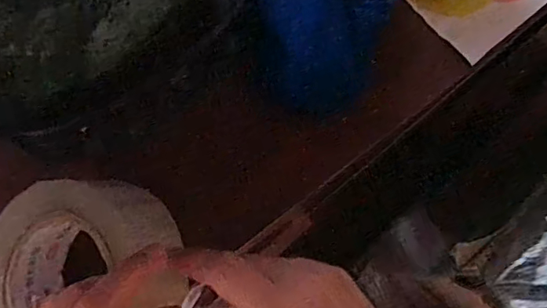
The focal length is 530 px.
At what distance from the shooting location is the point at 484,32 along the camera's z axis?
1.294 feet

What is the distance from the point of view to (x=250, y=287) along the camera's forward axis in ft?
0.92

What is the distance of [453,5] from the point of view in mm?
376

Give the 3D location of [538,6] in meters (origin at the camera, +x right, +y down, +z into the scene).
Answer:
(0.207, -0.115, 0.402)

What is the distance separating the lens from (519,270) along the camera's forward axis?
415 mm

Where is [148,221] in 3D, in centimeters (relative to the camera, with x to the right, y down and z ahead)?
(-7.4, 3.9, 31.3)

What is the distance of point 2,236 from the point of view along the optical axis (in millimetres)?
332

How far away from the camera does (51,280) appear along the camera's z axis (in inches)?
14.05

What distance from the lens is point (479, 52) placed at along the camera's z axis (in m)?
0.39

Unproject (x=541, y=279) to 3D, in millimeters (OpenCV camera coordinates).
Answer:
(200, 93, 396)

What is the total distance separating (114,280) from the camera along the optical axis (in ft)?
0.91

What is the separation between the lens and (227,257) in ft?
0.95

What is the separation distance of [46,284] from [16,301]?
0.03 m
